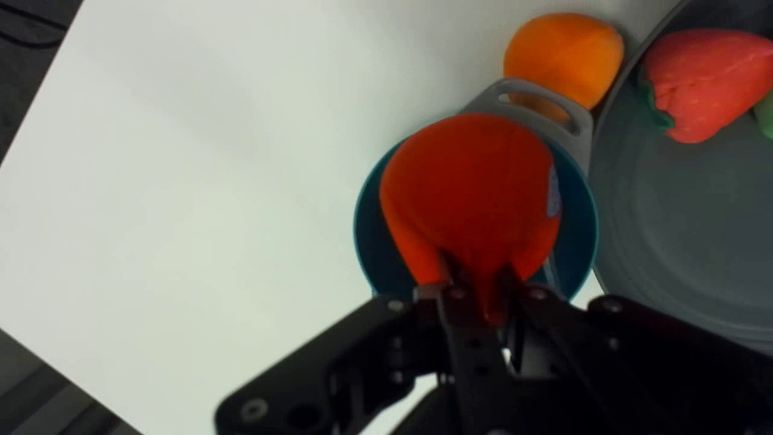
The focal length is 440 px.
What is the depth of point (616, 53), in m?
0.215
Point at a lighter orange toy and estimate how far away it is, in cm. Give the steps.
Position in the image: (564, 57)
Endpoints: (515, 33), (617, 73)
Apparent size = sqrt((617 - 515)^2 + (73 - 33)^2) = 110 px
Real size: about 5.4 cm
Distance = focal length * real size / apparent size = 440 * 5.4 / 110 = 21.6 cm
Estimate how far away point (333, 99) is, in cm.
27.8
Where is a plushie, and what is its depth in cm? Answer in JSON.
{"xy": [471, 180], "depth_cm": 15.3}
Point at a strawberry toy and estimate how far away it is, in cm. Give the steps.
Position in the image: (706, 84)
Endpoints: (706, 29), (706, 139)
Apparent size = 139 - 29 = 110 px
Real size: about 5.1 cm
Distance = focal length * real size / apparent size = 440 * 5.1 / 110 = 20.4 cm
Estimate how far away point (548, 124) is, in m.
0.190
